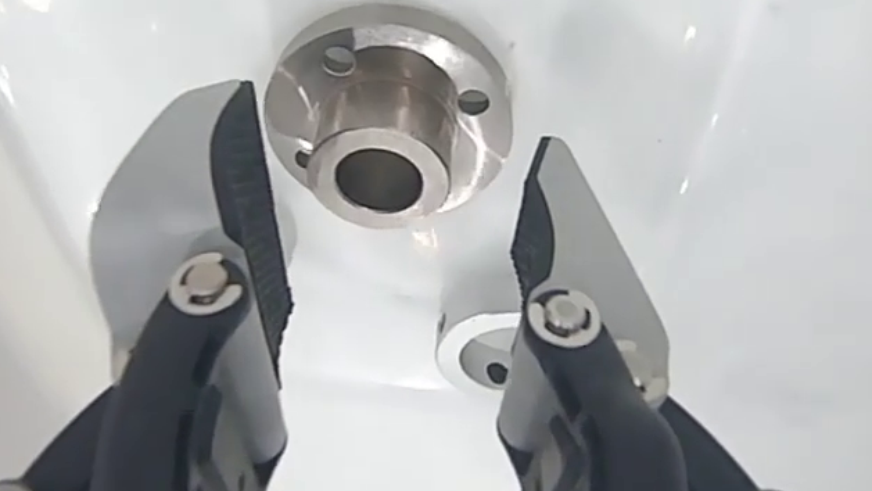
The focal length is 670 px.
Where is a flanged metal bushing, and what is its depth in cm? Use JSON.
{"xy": [387, 126], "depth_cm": 12.9}
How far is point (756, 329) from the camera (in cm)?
19.4
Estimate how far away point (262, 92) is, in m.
0.16
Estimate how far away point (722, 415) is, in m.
0.23
